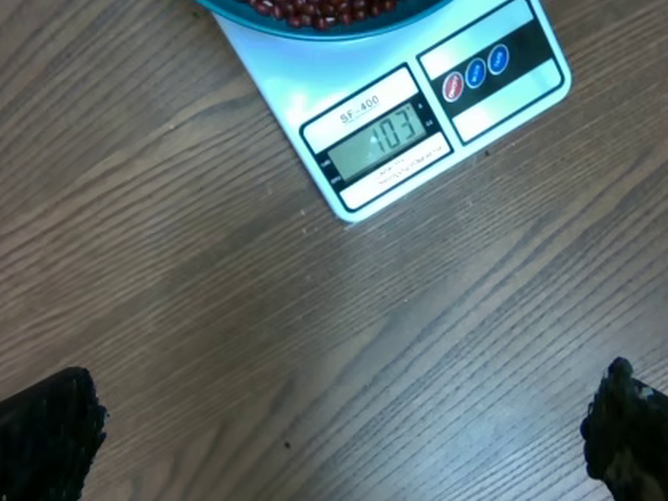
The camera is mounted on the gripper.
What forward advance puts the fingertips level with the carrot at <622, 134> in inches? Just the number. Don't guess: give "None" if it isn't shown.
None
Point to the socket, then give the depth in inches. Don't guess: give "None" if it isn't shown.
None
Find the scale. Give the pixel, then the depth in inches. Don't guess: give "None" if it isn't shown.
<401, 106>, 11 in
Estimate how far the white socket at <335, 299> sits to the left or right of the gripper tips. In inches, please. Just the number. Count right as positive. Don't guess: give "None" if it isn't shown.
None
